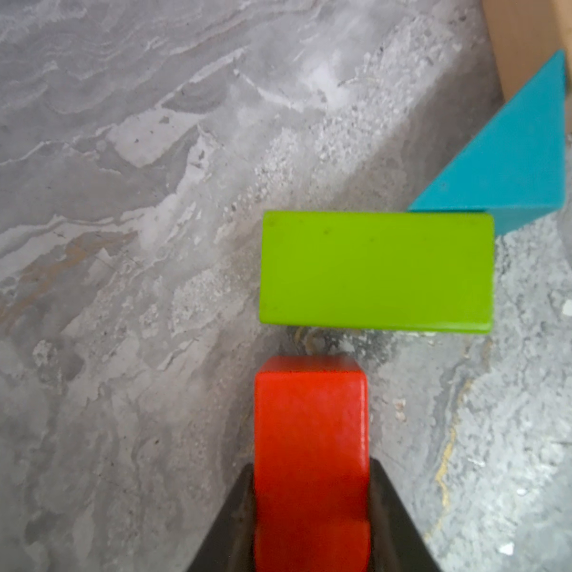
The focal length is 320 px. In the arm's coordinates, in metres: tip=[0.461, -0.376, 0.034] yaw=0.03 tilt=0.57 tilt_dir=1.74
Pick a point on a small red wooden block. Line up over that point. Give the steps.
Small red wooden block: pixel (311, 446)
Where the gripper would land: (311, 473)
Gap right in the picture ≈ 0.002 m
Gap up in the picture ≈ 0.014 m
Picture right, in the arm's axes = (cos(yaw), sin(yaw)) = (cos(0.03), sin(0.03)) = (1.000, 0.030)
Picture up, in the arm's axes = (-sin(yaw), cos(yaw)) = (-0.030, 1.000)
Move = gap right * picture right + gap up * picture up = 0.002 * (1.000, 0.030) + 0.014 * (-0.030, 1.000) = (0.002, 0.014) m
Goal = tip + move = (0.461, -0.376) + (0.002, 0.014) = (0.463, -0.362) m
Length of the move = sqrt(0.002^2 + 0.014^2) = 0.014 m
Lined up before moving (within 0.02 m)? 0.014 < 0.02, so yes
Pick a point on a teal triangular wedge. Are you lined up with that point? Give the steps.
Teal triangular wedge: pixel (506, 163)
Where the gripper would land: (311, 473)
Gap right in the picture ≈ 0.052 m
Gap up in the picture ≈ 0.079 m
Picture right, in the arm's axes = (cos(yaw), sin(yaw)) = (cos(0.03), sin(0.03)) = (1.000, 0.030)
Picture up, in the arm's axes = (-sin(yaw), cos(yaw)) = (-0.030, 1.000)
Move = gap right * picture right + gap up * picture up = 0.052 * (1.000, 0.030) + 0.079 * (-0.030, 1.000) = (0.050, 0.081) m
Goal = tip + move = (0.461, -0.376) + (0.050, 0.081) = (0.511, -0.295) m
Length of the move = sqrt(0.050^2 + 0.081^2) = 0.095 m
Lined up (within 0.02 m)? 0.095 >= 0.02, so no
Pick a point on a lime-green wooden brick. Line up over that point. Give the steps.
Lime-green wooden brick: pixel (377, 270)
Where the gripper would land: (311, 473)
Gap right in the picture ≈ 0.020 m
Gap up in the picture ≈ 0.054 m
Picture right, in the arm's axes = (cos(yaw), sin(yaw)) = (cos(0.03), sin(0.03)) = (1.000, 0.030)
Picture up, in the arm's axes = (-sin(yaw), cos(yaw)) = (-0.030, 1.000)
Move = gap right * picture right + gap up * picture up = 0.020 * (1.000, 0.030) + 0.054 * (-0.030, 1.000) = (0.018, 0.055) m
Goal = tip + move = (0.461, -0.376) + (0.018, 0.055) = (0.479, -0.321) m
Length of the move = sqrt(0.018^2 + 0.055^2) = 0.058 m
Lined up before moving (within 0.02 m)? 0.058 >= 0.02, so no
